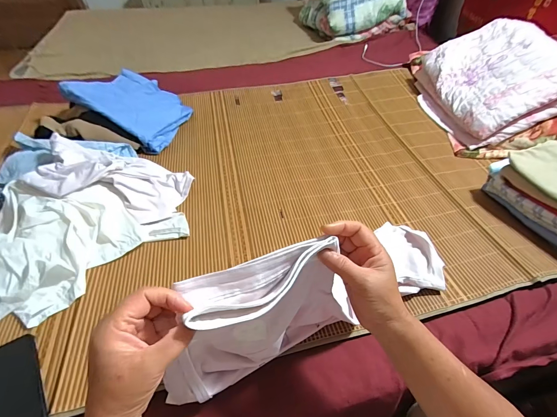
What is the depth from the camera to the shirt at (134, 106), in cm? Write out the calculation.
Edge pixels: (61, 81), (162, 150)
True size across the line of sight ~ 36.7 cm
Size in the image = sqrt((162 - 61)**2 + (150 - 81)**2) = 122 px
Focal length ~ 300 px
Depth = focal length * true size / size in the image = 300 * 36.7 / 122 = 90.2 cm
